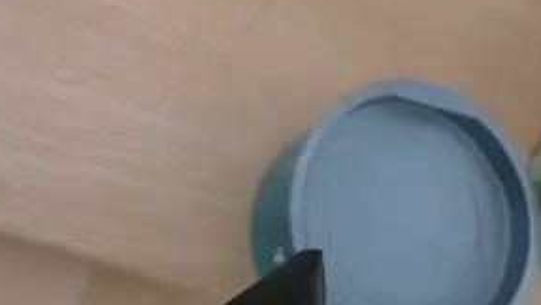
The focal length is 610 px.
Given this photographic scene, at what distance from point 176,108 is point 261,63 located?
2.5 centimetres

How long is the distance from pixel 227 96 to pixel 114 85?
2.6cm

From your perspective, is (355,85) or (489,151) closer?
(489,151)

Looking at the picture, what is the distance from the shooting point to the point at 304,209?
0.125 metres

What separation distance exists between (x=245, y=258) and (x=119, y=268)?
0.028m

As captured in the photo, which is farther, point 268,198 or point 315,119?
point 315,119

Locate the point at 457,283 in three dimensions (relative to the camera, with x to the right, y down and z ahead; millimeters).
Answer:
(42, 30, 134)

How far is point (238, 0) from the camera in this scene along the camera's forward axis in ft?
0.545

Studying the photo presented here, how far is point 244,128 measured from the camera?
15.9 centimetres

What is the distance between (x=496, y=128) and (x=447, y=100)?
0.050 feet

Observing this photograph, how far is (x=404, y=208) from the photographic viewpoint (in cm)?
13.5

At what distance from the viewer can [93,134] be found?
148mm

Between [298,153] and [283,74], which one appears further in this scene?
[283,74]

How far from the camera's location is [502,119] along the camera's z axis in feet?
0.605

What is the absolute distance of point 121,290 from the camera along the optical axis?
185 millimetres

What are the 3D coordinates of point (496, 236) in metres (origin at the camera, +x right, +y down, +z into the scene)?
(0.055, 0.020, 0.141)

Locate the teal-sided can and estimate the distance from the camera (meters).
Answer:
(402, 223), 0.134 meters

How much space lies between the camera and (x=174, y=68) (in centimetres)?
15.7
